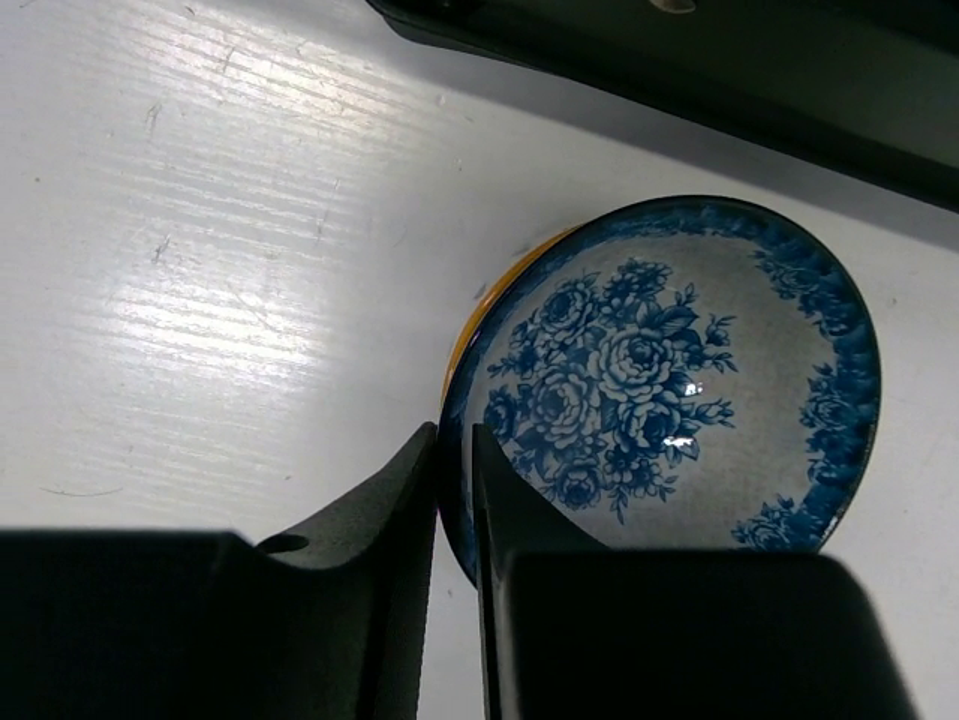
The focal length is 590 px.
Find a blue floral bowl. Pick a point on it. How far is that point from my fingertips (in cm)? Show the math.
Where the fingertips would meet: pixel (453, 433), depth ≈ 14.9 cm
Blue floral bowl: pixel (675, 374), depth ≈ 18.4 cm
Ahead = object depth - fingertip depth = 18.4 - 14.9 = 3.5 cm
Right of the fingertips ≈ 6.8 cm
Down from the fingertips ≈ -1.4 cm
Straight-line distance = √(ahead² + right² + down²) = √(3.5² + 6.8² + (-1.4)²) = 7.8 cm
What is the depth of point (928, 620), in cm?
27.4
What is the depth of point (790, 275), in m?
0.147
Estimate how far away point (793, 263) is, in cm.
14.4
